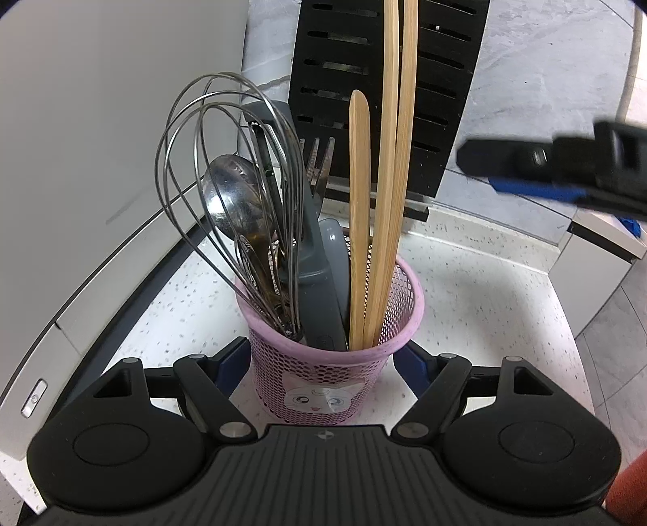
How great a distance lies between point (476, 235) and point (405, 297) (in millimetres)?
259

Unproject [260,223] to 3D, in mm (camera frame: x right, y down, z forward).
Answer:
(-24, -18, 115)

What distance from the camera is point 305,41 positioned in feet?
0.701

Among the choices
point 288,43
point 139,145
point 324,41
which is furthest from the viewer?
point 288,43

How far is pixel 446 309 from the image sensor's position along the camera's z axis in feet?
0.897

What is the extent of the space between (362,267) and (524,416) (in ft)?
0.290

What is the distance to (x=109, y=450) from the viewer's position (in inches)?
1.70

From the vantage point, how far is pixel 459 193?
0.333m

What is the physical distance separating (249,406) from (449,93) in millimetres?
300

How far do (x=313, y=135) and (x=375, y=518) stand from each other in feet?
0.969

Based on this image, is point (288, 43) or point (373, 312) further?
point (288, 43)

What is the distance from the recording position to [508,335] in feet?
0.838

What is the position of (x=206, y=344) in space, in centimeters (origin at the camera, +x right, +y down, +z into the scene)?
(-8.8, 5.6, 21.2)

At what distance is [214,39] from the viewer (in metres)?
0.196

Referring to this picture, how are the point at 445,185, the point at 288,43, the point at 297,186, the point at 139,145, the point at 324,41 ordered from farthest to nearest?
1. the point at 445,185
2. the point at 288,43
3. the point at 324,41
4. the point at 139,145
5. the point at 297,186

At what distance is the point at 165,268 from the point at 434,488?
277mm

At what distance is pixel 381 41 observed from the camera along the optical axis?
0.668 ft

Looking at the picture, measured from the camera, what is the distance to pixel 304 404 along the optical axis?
0.442 ft

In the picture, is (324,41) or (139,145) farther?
(324,41)

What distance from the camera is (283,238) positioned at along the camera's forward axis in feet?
0.379

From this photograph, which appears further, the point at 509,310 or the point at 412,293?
the point at 509,310

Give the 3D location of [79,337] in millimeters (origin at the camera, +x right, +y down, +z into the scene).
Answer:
(-164, 45, 151)

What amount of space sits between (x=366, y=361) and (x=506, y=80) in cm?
32.3
